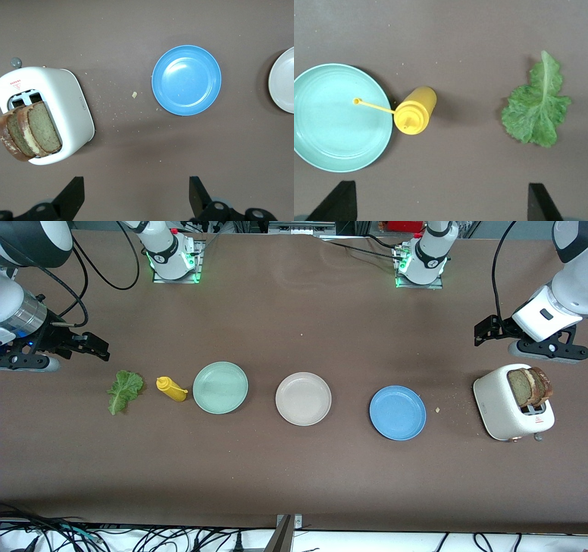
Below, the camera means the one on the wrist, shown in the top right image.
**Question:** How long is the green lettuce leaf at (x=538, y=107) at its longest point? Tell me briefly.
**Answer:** around 0.158 metres

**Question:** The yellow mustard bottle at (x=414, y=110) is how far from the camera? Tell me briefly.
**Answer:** Somewhere near 0.389 metres.

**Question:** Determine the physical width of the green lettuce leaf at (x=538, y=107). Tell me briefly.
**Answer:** 0.102 metres

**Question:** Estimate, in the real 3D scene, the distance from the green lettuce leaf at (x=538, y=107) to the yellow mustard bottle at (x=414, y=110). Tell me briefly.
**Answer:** Somewhere around 0.234 metres.

